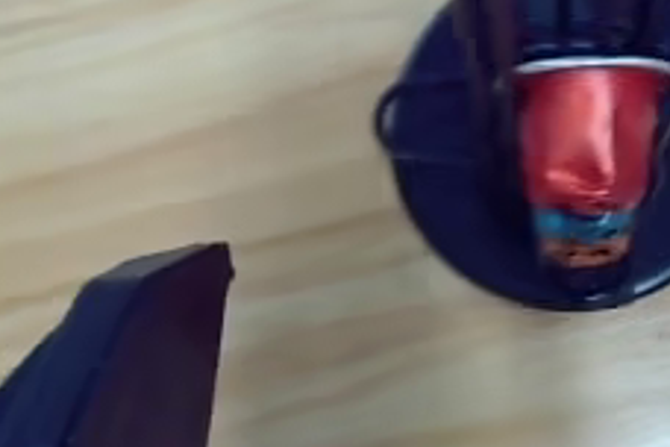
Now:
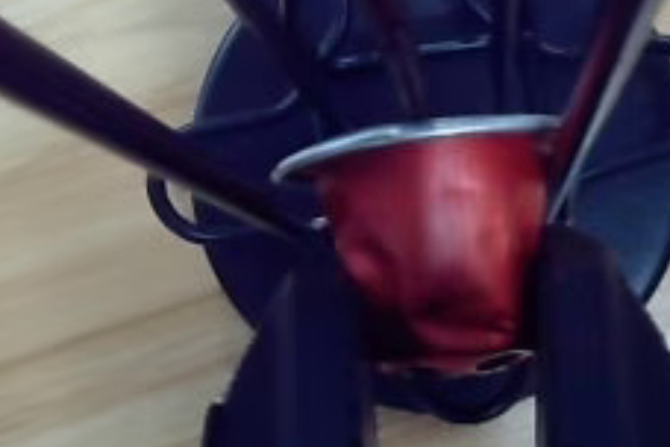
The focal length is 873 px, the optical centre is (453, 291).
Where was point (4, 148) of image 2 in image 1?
[244, 99]
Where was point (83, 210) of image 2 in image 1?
[301, 145]
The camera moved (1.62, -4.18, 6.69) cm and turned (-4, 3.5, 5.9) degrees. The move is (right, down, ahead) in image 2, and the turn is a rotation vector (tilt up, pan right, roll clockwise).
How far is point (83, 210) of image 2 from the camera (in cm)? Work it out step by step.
Match in image 1: (301, 145)
Lens distortion: small
Without the rotation = (301, 145) rotated by (4, -3.5, -5.9) degrees = (225, 99)
Disparity in x = 225 - 83 = 142 px
Pixels from centre = 225 - 453 = -228 px
Depth = (focal length * move right - pixels from centre * move ahead) / disparity = (873 * 1.62 - (-228) * 6.69) / 142 = (1414.26 - (-1525.32)) / 142 = 2939.58 / 142 = 20.7 cm
